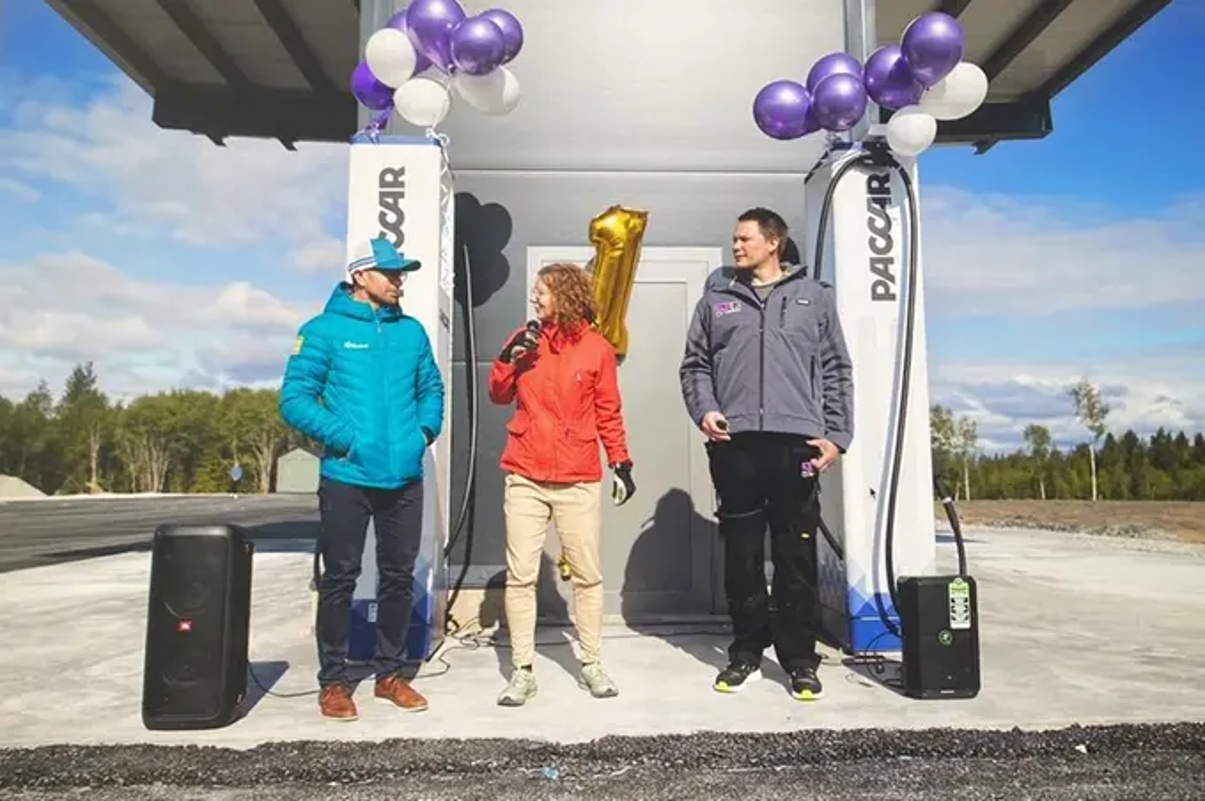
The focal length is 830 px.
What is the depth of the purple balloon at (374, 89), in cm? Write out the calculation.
Edges: (353, 70), (391, 108)
Actual size ≈ 27.7 cm
Size in the image = √((391 - 353)² + (108 - 70)²) = 54 px
Distance = focal length · actual size / size in the image = 830 · 27.7 / 54 = 425.8 cm
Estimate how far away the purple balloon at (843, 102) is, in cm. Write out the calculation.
Edges: (839, 73), (839, 131)
Actual size ≈ 26.4 cm
Size in the image = 131 - 73 = 58 px
Distance = focal length · actual size / size in the image = 830 · 26.4 / 58 = 377.8 cm
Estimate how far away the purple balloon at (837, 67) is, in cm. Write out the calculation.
Edges: (805, 81), (861, 66)
Actual size ≈ 26.8 cm
Size in the image = √((861 - 805)² + (81 - 66)²) = 58 px
Distance = focal length · actual size / size in the image = 830 · 26.8 / 58 = 383.5 cm
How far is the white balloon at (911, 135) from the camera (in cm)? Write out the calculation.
Edges: (885, 131), (937, 131)
Actual size ≈ 22.8 cm
Size in the image = 937 - 885 = 52 px
Distance = focal length · actual size / size in the image = 830 · 22.8 / 52 = 363.9 cm
